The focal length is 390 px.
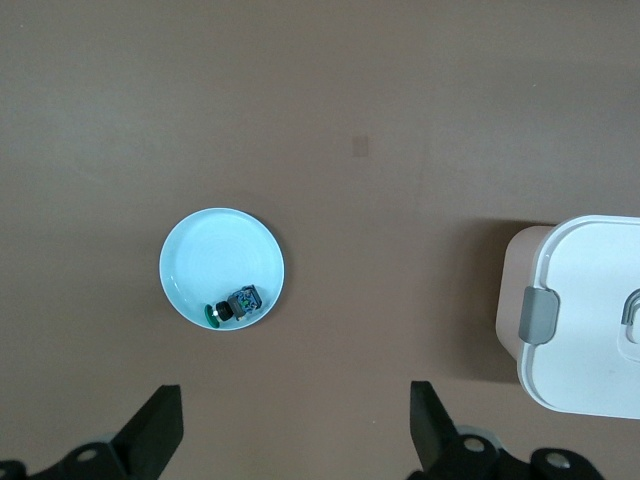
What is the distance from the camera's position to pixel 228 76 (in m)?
0.549

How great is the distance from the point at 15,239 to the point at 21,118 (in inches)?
7.06

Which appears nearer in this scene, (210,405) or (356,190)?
(356,190)

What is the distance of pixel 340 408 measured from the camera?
61.6 centimetres

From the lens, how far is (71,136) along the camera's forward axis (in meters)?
0.562

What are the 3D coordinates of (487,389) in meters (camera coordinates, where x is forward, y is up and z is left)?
(0.609, -0.230, -0.260)

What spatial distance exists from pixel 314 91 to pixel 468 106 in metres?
0.222

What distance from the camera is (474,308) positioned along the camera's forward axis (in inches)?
23.33

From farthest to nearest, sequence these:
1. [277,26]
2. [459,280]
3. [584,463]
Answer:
1. [459,280]
2. [277,26]
3. [584,463]

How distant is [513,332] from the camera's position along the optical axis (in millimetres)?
496

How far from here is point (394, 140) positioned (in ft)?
1.837

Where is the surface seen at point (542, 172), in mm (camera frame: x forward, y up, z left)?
(564, 105, -322)

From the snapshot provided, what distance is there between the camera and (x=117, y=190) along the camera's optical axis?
572mm

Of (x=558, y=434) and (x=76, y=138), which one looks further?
(x=558, y=434)

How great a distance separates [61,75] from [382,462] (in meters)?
0.765

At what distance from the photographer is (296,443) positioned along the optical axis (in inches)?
24.57

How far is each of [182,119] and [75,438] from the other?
539 mm

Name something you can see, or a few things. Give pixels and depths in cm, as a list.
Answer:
- plate (216, 251): 58.3 cm
- component (234, 306): 56.5 cm
